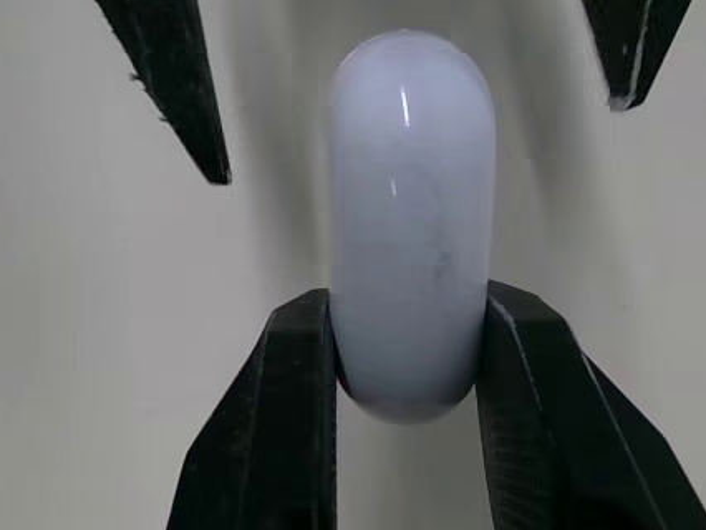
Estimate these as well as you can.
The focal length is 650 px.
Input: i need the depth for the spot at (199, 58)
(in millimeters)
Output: About 82 mm
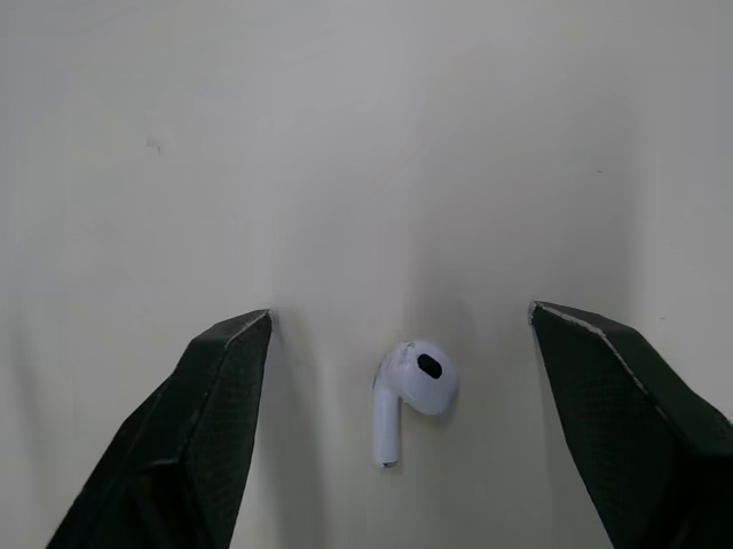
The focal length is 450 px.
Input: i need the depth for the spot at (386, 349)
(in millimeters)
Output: About 103 mm
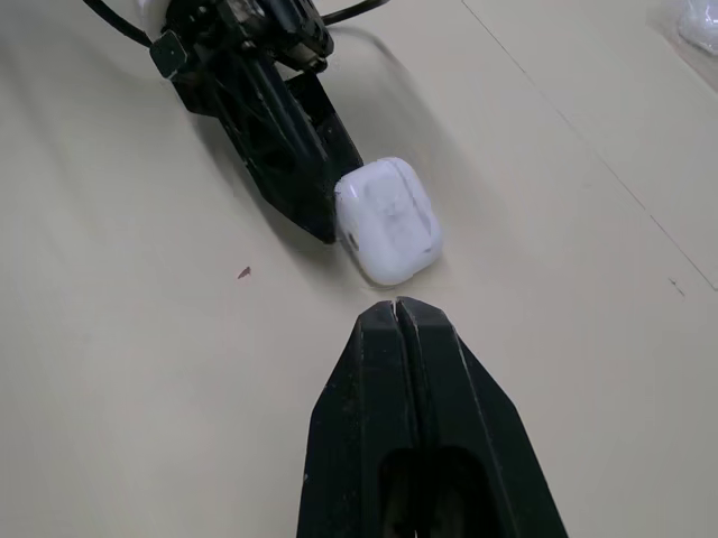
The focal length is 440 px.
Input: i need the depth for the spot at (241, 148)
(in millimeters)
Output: About 166 mm
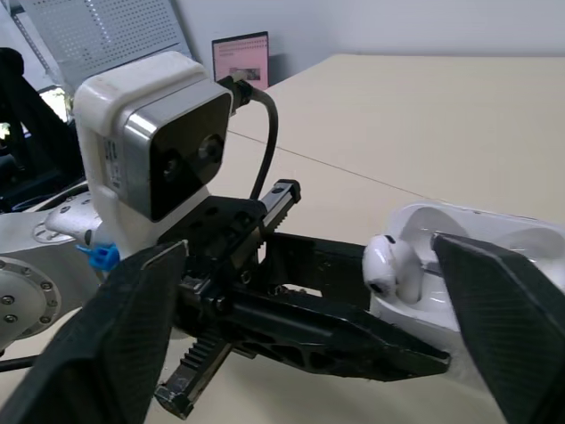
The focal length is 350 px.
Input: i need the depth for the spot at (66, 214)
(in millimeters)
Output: About 182 mm
